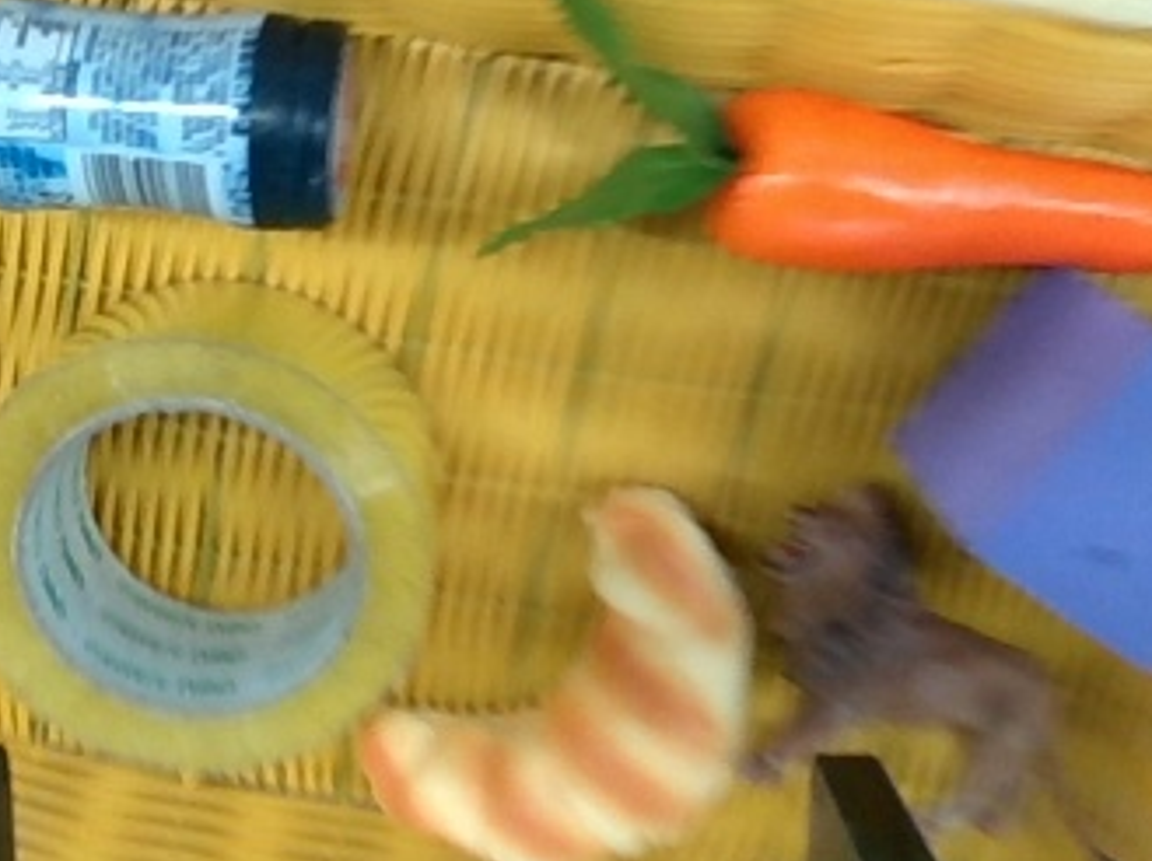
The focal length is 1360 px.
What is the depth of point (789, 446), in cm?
35.4
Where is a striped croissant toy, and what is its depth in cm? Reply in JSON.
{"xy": [600, 775], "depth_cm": 34.5}
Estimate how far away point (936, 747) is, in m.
0.369
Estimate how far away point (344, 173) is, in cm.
31.5
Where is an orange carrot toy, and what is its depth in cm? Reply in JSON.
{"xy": [810, 180], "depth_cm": 30.1}
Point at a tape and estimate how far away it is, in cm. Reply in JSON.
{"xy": [141, 673], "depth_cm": 33.2}
